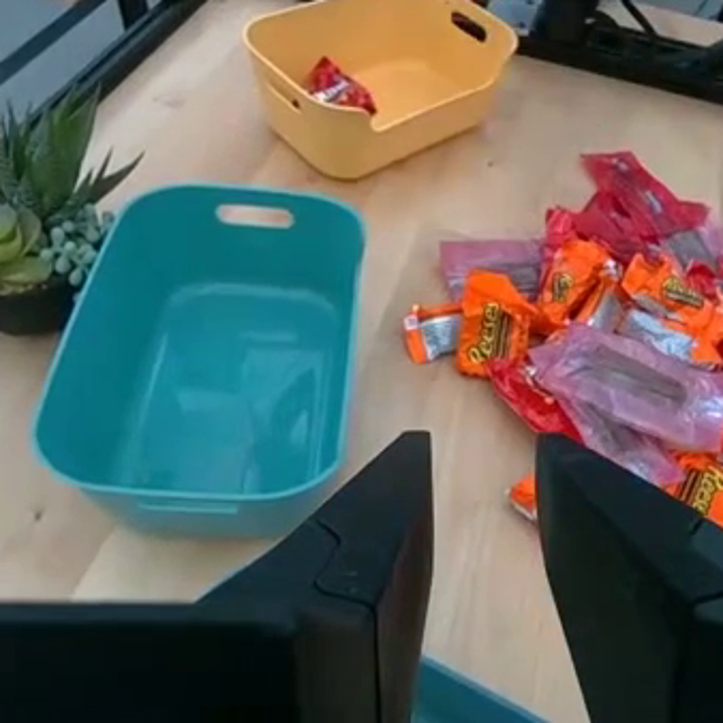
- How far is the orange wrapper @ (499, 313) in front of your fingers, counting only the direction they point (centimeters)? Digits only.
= 33
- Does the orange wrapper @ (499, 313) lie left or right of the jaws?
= right
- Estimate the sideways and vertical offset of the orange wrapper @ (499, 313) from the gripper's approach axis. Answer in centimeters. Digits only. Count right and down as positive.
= [3, 8]
